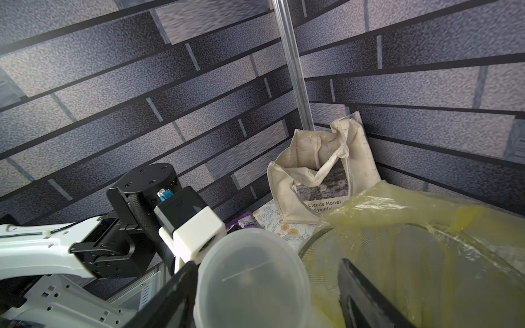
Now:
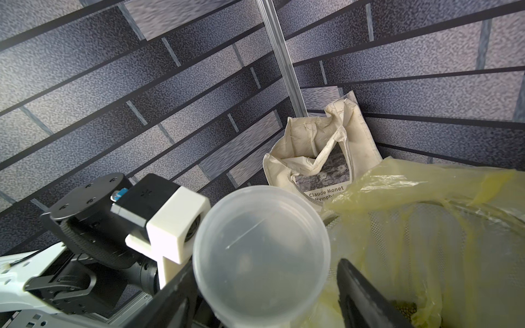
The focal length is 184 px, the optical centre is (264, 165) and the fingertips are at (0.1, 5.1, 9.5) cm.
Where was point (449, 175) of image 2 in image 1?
[430, 203]
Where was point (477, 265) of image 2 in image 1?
[452, 285]
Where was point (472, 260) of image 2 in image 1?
[449, 281]
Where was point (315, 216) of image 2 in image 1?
[312, 226]
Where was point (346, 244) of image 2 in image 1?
[338, 254]
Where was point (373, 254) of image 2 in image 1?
[362, 266]
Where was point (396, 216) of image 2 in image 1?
[385, 234]
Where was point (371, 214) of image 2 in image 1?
[363, 229]
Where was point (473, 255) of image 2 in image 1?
[450, 276]
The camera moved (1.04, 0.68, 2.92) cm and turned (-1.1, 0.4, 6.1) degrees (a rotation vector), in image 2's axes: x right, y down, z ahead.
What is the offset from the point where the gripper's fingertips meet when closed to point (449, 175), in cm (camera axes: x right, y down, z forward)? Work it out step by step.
Match in image 1: (430, 203)
Lens distortion: small
With the camera's turn undone = (430, 203) rotated by (1.1, -0.4, -6.1) degrees = (430, 182)
Parallax in x = 430 - 449 = -19 px
Pixels from centre = 430 - 264 = 166 px
Depth = (focal length * move right - pixels from centre * move ahead) / parallax = (184 * 1.04 - 166 * 2.92) / (-19) = (191.36 - 484.72) / (-19) = -293.36 / (-19) = 15.4 cm
Right of the camera = (x - centre x) * depth / focal length = (449 - 264) * 15.4 / 184 = 15.5 cm
Down from the camera = (y - centre y) * depth / focal length = (175 - 165) * 15.4 / 184 = 0.8 cm
Offset = (right, down, depth) - fingertips = (15.5, 0.8, 15.4) - (0.1, 5.1, 9.5) = (15.4, -4.3, 5.9) cm
Between the fingers? no
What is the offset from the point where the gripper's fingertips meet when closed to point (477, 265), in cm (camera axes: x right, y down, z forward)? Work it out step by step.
Match in image 1: (452, 285)
Lens distortion: small, but non-square pixels can throw off triangulation
Depth by eye ≈ 20.6 cm
Right of the camera ≈ 23.9 cm
Down from the camera ≈ 10.5 cm
Offset = (right, down, depth) - fingertips = (23.9, 10.5, 20.6) - (0.1, 5.1, 9.5) = (23.8, 5.4, 11.1) cm
Between the fingers? no
